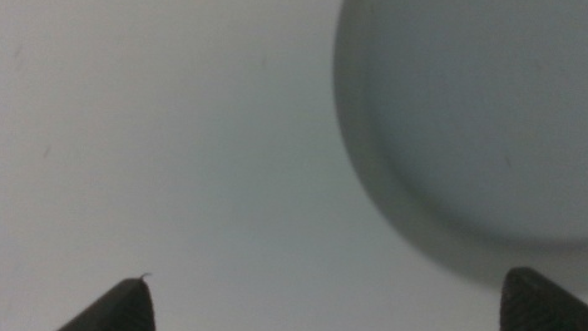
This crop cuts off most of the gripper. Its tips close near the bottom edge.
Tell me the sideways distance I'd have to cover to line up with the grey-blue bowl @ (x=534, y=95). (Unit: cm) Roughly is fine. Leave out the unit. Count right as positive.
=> 9
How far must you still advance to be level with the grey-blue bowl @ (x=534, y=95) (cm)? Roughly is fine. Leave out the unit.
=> 14
